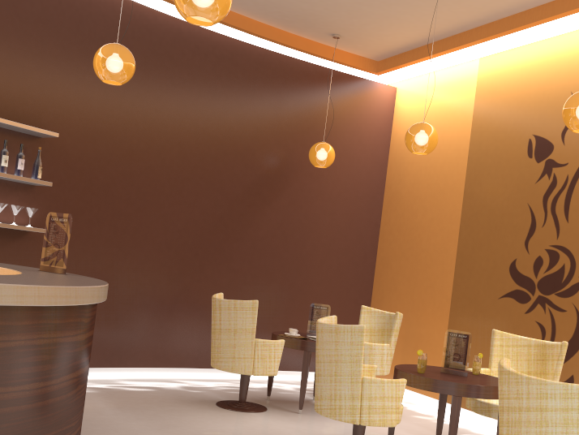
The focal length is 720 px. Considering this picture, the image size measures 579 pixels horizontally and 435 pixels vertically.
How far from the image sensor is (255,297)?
8330 millimetres

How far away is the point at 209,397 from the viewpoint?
6868mm

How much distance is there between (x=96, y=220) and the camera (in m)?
7.13

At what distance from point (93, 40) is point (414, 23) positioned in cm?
324

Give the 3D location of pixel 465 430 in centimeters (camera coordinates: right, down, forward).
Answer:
(167, 203, 674)

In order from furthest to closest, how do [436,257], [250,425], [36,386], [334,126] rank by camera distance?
[334,126] → [436,257] → [250,425] → [36,386]

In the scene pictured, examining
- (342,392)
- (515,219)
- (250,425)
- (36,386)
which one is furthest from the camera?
(515,219)

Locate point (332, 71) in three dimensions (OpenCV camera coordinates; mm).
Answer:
(530, -1771, 8871)

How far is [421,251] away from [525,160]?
1770mm

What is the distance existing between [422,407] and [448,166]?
2.70m

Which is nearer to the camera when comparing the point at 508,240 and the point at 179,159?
the point at 508,240

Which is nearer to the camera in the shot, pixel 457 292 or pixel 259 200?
pixel 457 292

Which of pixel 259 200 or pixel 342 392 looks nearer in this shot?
pixel 342 392

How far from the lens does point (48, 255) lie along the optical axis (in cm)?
500

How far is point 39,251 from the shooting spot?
22.0 ft

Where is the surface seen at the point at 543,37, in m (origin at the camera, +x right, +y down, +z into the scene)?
(2.50, -1.76, 7.14)

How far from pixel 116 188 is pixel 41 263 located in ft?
7.66

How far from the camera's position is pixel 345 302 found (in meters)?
8.96

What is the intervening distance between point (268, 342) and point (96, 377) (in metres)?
2.01

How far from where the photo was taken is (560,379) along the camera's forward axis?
250 inches

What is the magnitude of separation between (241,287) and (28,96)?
3.10 meters

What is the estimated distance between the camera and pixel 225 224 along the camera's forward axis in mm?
8108

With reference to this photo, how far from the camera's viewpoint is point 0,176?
20.0ft
